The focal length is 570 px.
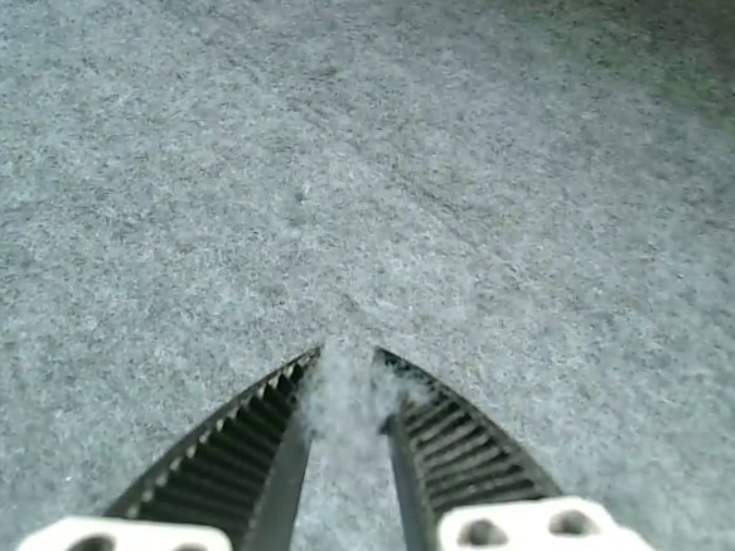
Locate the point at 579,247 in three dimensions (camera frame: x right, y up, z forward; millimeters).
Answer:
(86, 11, 232)

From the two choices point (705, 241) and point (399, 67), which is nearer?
point (705, 241)

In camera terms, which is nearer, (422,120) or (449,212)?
(449,212)

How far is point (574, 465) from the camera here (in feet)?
0.61

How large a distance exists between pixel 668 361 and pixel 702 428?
25mm

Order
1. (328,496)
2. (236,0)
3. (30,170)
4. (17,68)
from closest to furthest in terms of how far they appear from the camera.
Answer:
(328,496)
(30,170)
(17,68)
(236,0)

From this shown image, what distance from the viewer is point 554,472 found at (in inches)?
7.23

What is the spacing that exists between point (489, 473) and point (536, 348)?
0.414 ft

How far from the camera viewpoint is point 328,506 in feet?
0.56

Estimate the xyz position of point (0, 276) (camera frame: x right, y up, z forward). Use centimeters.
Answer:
(-12.7, 0.0, 19.7)

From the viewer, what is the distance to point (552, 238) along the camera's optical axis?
9.16 inches

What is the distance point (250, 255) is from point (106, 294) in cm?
5.1

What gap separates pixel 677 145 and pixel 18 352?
286 mm

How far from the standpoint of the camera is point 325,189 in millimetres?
233

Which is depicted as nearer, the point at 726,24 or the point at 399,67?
the point at 399,67

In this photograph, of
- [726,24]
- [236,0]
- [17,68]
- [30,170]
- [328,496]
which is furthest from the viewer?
[726,24]

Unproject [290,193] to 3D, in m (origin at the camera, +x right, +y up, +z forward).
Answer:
(-0.031, 0.033, 0.230)

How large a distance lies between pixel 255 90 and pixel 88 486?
175 mm

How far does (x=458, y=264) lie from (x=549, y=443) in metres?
0.07

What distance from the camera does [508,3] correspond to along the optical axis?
31.6cm

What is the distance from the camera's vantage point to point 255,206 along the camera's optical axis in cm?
22.5

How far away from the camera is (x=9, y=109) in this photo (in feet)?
0.77

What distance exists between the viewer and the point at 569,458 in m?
0.19
